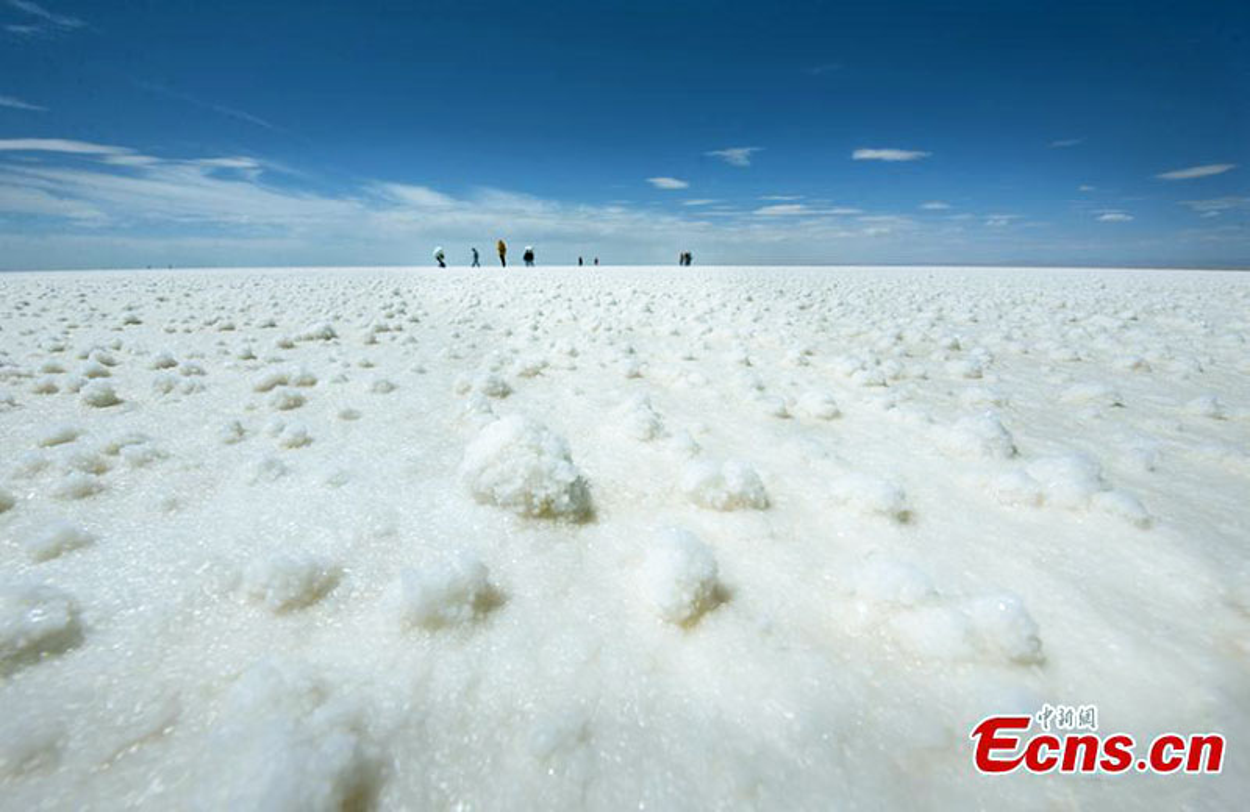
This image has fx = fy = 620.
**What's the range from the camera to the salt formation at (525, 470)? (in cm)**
50.3 cm

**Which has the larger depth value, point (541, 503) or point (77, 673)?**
point (541, 503)

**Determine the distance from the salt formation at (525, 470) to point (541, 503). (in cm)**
2.9 cm

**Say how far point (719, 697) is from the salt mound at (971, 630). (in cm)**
16.1 cm

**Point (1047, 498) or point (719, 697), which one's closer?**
point (719, 697)

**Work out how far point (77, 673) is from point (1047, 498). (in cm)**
69.4 cm

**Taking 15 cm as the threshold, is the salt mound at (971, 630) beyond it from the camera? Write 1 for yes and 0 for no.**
1

